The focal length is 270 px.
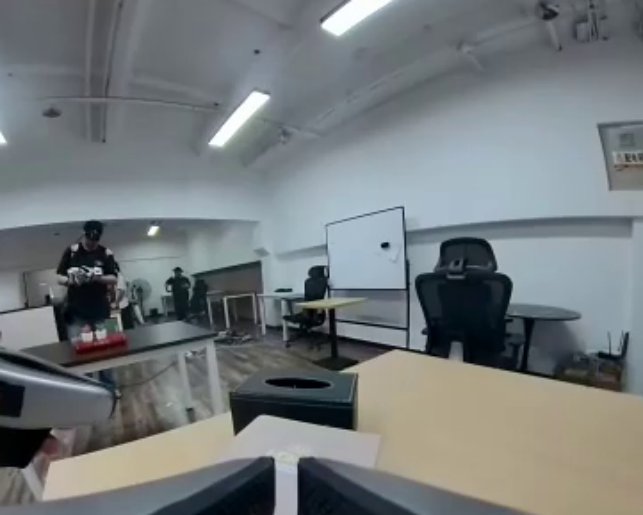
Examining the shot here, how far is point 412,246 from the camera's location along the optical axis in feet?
10.068

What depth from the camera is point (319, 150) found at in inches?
158.71

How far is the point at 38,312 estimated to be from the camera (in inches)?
88.82

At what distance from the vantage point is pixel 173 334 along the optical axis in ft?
4.468

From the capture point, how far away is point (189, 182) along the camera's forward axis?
13.791 ft

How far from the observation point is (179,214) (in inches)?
158.82

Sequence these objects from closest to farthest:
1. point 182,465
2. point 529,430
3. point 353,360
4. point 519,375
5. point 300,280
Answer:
point 182,465 → point 529,430 → point 519,375 → point 353,360 → point 300,280

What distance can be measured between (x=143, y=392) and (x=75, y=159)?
11.534 feet

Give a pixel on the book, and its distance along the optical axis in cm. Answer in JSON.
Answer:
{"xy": [314, 444], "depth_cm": 25.5}

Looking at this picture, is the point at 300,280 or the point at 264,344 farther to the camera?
the point at 300,280

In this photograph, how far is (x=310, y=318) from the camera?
366.8 centimetres

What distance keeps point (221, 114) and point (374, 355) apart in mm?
3676

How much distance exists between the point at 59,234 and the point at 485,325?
20.872 ft

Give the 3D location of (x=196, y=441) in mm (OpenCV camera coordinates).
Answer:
(-218, 314, 363)

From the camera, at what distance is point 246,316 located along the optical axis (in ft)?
19.905

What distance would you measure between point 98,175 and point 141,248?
8.901ft

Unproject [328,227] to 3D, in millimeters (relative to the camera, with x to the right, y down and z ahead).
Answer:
(97, -409, 3711)

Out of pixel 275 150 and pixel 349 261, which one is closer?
pixel 349 261
